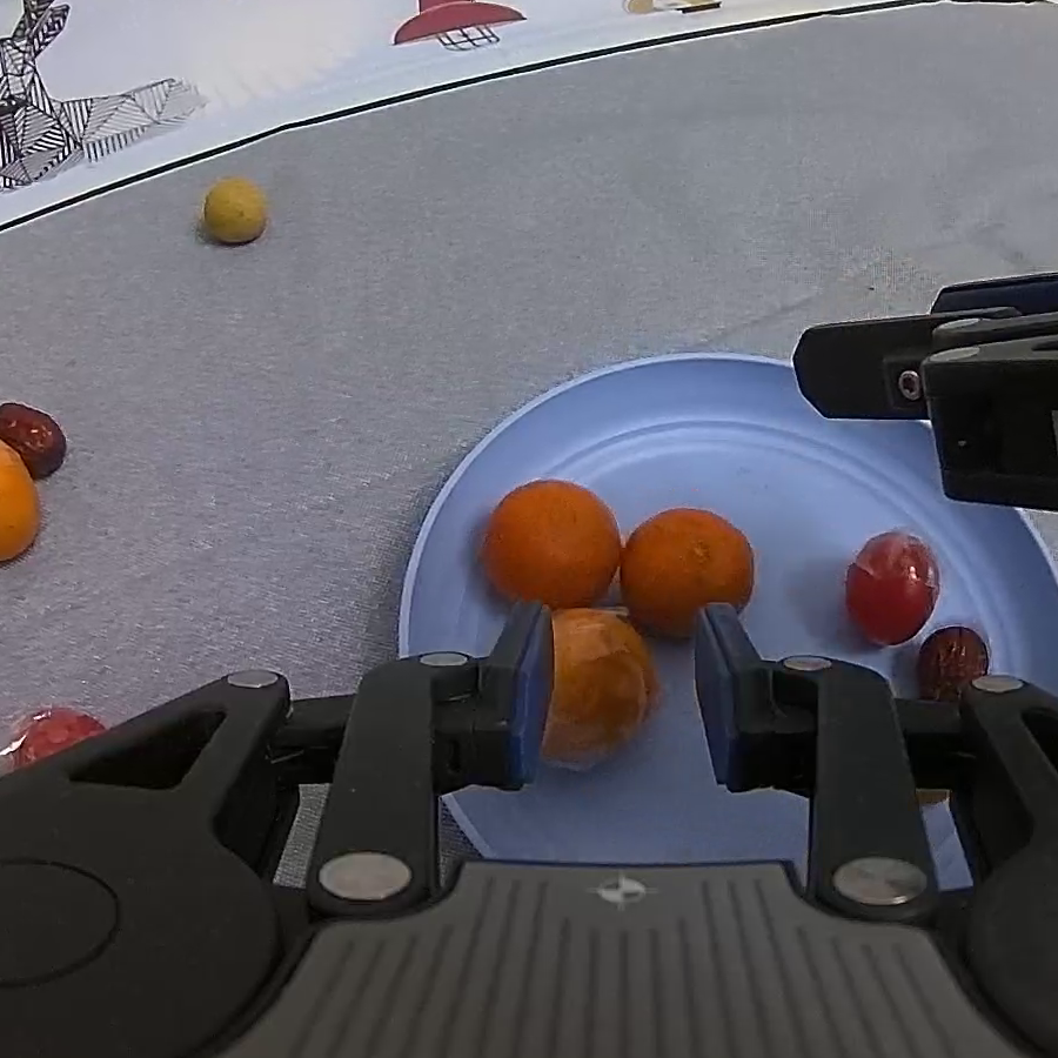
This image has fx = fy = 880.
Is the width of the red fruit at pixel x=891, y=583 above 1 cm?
Yes
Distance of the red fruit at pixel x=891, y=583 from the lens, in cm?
23.8 cm
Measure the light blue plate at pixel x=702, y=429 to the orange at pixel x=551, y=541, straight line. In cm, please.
7.8 cm
